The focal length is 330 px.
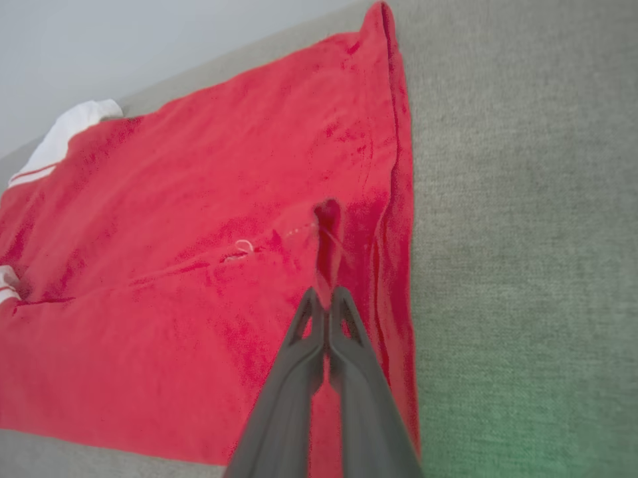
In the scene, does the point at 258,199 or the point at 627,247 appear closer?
the point at 627,247

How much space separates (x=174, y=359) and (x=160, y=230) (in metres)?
0.081

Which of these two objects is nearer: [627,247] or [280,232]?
[627,247]

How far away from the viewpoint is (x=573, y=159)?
0.422ft

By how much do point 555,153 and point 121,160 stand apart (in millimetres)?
281

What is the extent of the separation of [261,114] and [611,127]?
17.4 centimetres

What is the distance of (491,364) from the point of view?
11.5 cm

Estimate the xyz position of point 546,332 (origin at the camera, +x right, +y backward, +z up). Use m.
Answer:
(0.079, -0.112, -0.033)

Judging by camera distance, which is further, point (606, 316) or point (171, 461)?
point (171, 461)

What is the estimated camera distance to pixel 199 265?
0.176 meters

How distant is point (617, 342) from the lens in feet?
0.339

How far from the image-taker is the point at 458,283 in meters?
0.128

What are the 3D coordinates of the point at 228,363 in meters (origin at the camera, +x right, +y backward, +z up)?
(-0.040, -0.147, -0.056)

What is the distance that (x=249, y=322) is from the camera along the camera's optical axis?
15.0 centimetres

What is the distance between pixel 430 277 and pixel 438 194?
3.8 centimetres

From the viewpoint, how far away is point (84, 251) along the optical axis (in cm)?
23.1

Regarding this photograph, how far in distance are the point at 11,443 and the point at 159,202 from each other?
0.186 meters

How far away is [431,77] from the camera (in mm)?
174

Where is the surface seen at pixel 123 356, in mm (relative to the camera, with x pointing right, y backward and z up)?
(-104, -175, -63)

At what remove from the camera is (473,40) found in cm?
17.3

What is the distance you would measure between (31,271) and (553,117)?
0.355 m
